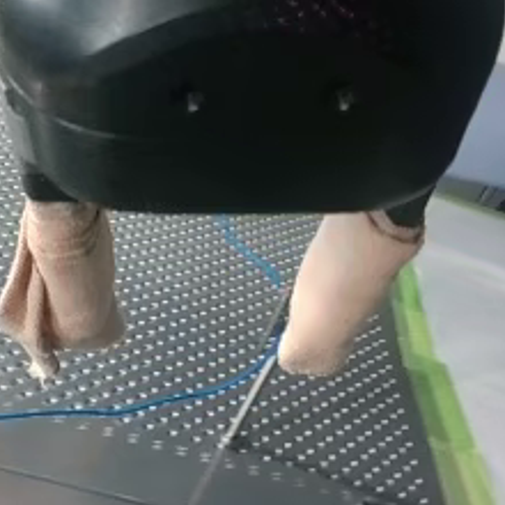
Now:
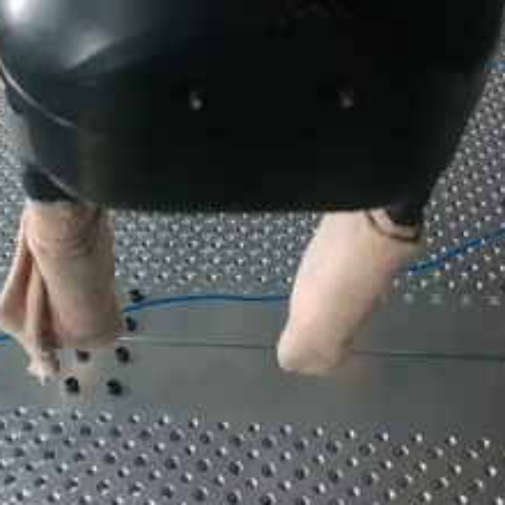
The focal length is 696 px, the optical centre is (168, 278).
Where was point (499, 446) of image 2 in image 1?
out of view
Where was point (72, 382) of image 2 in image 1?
out of view
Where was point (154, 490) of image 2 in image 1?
out of view
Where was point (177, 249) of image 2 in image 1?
out of view
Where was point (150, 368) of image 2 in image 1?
out of view
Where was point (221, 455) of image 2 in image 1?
out of view
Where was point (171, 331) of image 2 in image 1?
out of view
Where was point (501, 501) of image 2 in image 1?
out of view
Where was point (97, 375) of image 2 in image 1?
out of view
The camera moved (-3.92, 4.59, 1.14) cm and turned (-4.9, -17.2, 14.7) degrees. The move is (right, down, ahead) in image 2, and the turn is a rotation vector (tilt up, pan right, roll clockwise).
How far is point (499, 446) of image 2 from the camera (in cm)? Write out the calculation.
Same point in image 1: out of view, so can't triangulate
Depth by eye: about 42.7 cm
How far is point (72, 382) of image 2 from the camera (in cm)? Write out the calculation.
Same point in image 1: out of view, so can't triangulate
Depth by eye: about 49.0 cm
